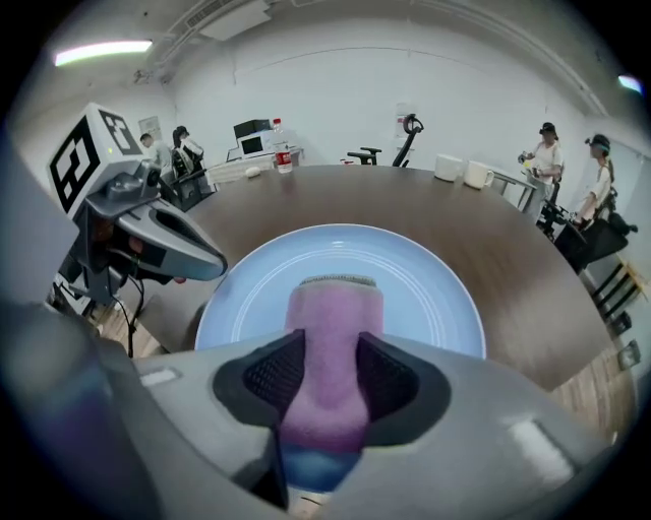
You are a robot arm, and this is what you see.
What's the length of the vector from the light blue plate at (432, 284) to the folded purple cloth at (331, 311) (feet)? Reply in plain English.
Measured in 3D, the distance from the light blue plate at (432, 284) to the folded purple cloth at (331, 311) is 0.4 feet.

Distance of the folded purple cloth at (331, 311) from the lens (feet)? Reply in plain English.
Along the camera's viewing axis, the folded purple cloth at (331, 311) is 0.4 feet out.

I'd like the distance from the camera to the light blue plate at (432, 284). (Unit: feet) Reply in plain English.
The camera sees the light blue plate at (432, 284) at a depth of 0.5 feet.

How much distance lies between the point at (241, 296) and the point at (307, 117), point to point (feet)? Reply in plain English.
The point at (241, 296) and the point at (307, 117) sit about 9.3 feet from each other.

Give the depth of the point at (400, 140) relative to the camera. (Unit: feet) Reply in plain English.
The depth of the point at (400, 140) is 6.0 feet.

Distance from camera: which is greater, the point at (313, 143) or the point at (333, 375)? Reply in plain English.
Of the two, the point at (313, 143) and the point at (333, 375), the farther is the point at (313, 143).

